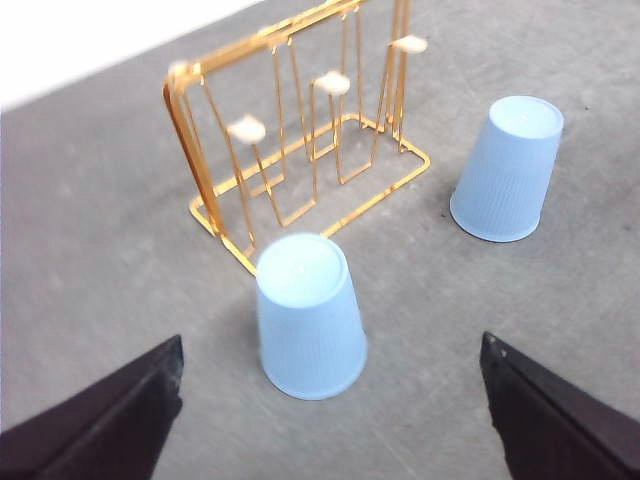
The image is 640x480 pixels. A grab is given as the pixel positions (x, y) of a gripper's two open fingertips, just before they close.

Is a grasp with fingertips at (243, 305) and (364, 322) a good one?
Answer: Yes

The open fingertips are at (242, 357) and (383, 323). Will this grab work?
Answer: No

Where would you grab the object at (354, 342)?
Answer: [[244, 318], [367, 296]]

